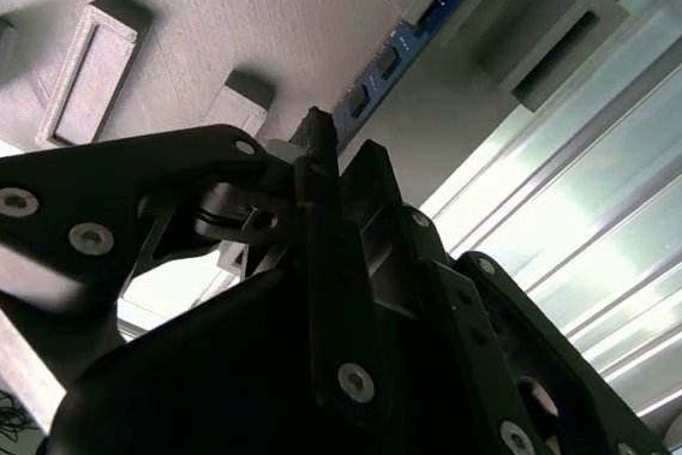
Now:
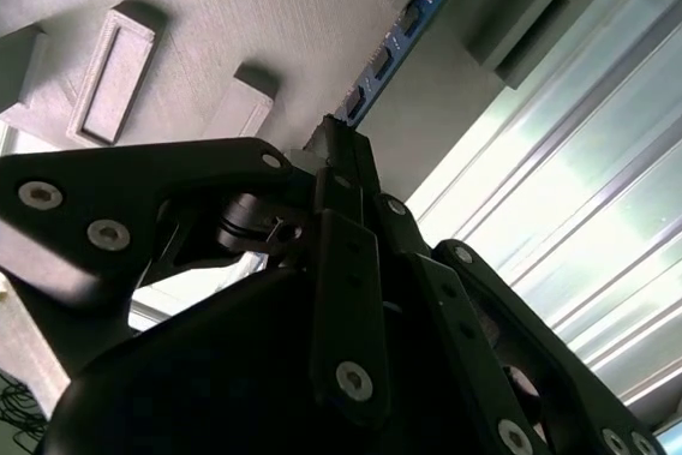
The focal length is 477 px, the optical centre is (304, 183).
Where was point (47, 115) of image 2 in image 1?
[16, 118]
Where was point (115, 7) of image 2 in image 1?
[94, 3]
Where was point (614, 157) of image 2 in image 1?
[624, 181]
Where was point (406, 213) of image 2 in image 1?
moved
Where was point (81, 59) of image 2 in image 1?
[54, 57]
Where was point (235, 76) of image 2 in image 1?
[226, 83]
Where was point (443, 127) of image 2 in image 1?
[449, 145]
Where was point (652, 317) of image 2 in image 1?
[650, 343]
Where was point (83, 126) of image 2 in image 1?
[55, 132]
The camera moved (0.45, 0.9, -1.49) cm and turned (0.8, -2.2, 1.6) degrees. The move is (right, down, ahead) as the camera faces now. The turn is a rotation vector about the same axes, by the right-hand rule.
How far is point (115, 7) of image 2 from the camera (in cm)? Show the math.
In image 1: (94, 3)
Lens distortion: small
Without the rotation = (94, 3) rotated by (-0.8, 2.2, -1.6) degrees = (112, 19)
Disparity in y = 19 - 7 = 12 px
Pixels from centre = 19 - 183 = -164 px
Depth = (focal length * move down - pixels from centre * move ahead) / disparity = (477 * 0.9 - (-164) * (-1.49)) / 12 = (429.3 - 244.36) / 12 = 184.94 / 12 = 15.4 cm
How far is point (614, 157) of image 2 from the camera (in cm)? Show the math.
In image 1: (624, 181)
Lens distortion: small
Without the rotation = (624, 181) rotated by (-0.8, 2.2, -1.6) degrees = (651, 178)
Disparity in x = 651 - 614 = 37 px
Pixels from centre = 651 - 304 = 347 px
Depth = (focal length * move right - pixels from centre * move ahead) / disparity = (477 * 0.45 - 347 * (-1.49)) / 37 = (214.65 - (-517.03)) / 37 = 731.68 / 37 = 19.8 cm
